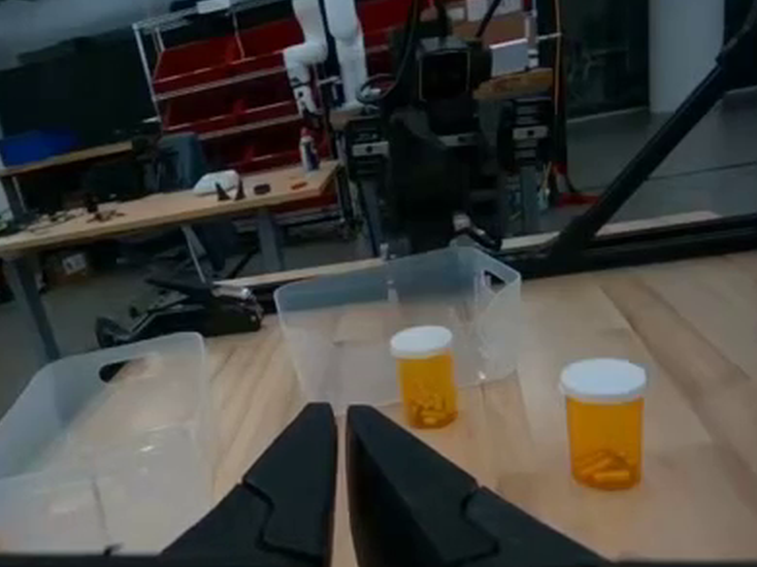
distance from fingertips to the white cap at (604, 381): 12 inches
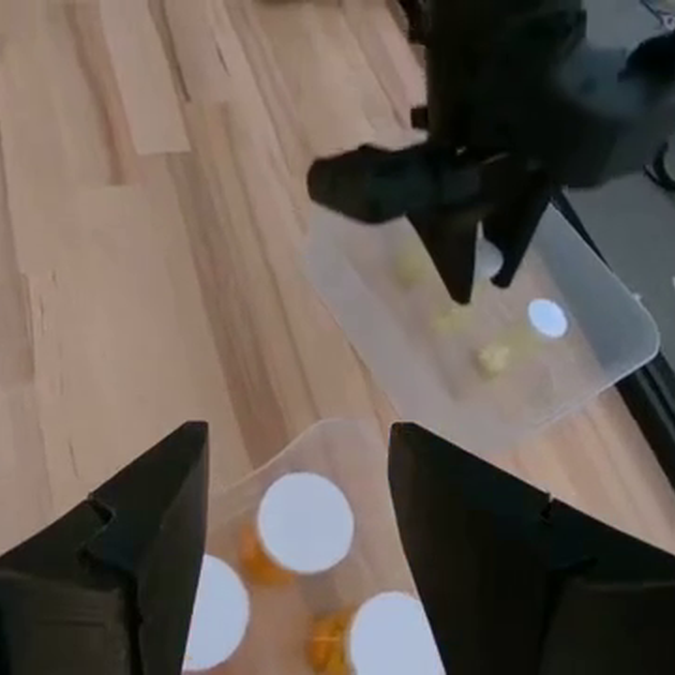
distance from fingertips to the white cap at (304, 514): 7 inches
